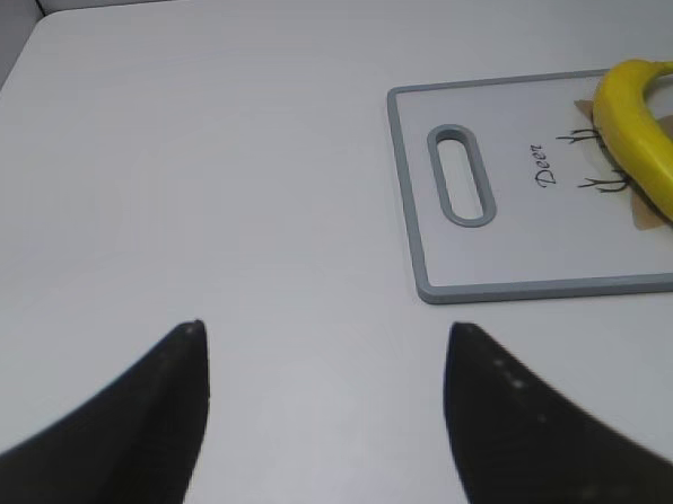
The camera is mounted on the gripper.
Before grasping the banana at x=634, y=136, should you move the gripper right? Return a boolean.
True
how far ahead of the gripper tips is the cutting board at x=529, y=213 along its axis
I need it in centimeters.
28
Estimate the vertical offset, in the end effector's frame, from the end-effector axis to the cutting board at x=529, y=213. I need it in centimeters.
down by 7
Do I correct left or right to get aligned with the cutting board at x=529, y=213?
right
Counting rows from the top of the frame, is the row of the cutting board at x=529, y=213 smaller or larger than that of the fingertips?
Smaller
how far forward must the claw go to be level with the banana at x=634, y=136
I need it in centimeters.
30
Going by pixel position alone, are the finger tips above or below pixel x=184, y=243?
Below
